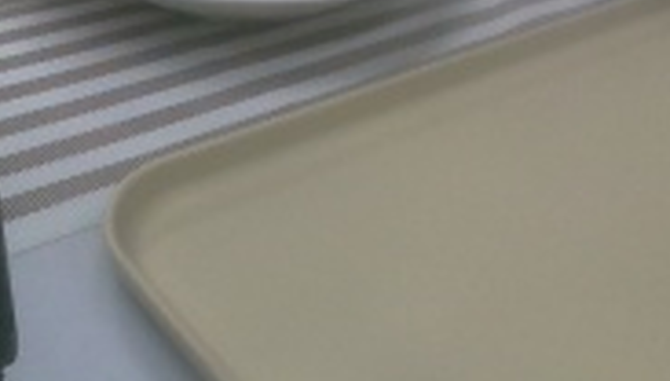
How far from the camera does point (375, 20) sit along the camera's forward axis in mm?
373

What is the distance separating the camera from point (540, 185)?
0.893ft

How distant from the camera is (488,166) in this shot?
279mm

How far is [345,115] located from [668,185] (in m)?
0.115

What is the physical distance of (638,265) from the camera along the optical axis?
9.59 inches

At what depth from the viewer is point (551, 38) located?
1.158ft

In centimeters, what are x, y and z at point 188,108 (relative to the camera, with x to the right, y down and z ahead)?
(-5.5, -3.1, 29.6)

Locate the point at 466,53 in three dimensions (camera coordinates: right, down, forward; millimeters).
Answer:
(53, -56, 325)

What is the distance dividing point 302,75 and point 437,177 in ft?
0.279

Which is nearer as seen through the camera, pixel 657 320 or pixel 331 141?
pixel 657 320

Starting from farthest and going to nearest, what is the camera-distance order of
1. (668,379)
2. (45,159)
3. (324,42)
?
1. (324,42)
2. (45,159)
3. (668,379)

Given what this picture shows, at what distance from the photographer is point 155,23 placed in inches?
13.72

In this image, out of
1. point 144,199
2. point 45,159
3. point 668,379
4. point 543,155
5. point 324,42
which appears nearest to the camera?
point 668,379

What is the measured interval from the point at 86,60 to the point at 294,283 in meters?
0.152

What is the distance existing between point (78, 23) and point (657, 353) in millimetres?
262

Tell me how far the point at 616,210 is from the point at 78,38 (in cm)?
22.4

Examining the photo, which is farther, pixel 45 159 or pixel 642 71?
pixel 642 71

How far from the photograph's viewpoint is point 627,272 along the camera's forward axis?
0.241m

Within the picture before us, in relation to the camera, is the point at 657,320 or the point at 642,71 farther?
the point at 642,71

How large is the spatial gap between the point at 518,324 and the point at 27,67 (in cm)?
21.0

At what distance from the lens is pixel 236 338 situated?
0.203 meters

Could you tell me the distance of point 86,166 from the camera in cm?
26.1

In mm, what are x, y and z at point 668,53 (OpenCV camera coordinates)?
(153, -63, 368)
